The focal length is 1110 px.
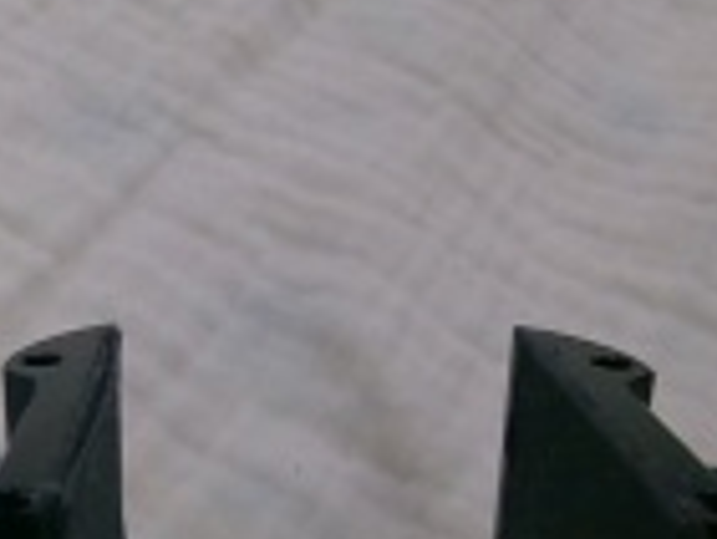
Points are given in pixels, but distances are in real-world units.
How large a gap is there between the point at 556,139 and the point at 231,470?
0.089 m

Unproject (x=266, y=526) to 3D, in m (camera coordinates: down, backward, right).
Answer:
(0.034, -0.142, -0.012)

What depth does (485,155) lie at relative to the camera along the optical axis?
0.638 feet

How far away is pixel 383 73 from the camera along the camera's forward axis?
0.203m

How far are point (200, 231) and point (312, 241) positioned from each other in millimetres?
18

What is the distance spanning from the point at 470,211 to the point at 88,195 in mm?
62

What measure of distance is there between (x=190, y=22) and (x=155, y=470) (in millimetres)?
93

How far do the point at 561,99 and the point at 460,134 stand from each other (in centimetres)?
2.3

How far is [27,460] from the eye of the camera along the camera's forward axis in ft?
0.245

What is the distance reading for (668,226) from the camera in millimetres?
191

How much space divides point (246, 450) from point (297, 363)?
17mm

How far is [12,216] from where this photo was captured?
16.7cm

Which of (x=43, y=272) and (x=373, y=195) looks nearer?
(x=43, y=272)

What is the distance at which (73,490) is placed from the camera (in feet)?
0.239

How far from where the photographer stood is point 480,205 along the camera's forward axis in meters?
0.187

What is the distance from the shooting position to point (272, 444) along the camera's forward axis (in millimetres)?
150

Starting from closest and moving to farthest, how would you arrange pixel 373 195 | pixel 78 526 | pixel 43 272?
pixel 78 526
pixel 43 272
pixel 373 195

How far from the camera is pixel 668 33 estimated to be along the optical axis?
8.87 inches

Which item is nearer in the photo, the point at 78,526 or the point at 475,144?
the point at 78,526

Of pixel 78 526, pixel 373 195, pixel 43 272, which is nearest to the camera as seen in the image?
pixel 78 526

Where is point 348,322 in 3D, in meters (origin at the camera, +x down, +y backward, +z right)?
(0.008, -0.166, -0.002)

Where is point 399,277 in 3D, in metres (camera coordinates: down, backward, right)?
(0.001, -0.174, 0.006)

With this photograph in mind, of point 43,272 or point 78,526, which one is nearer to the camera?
point 78,526
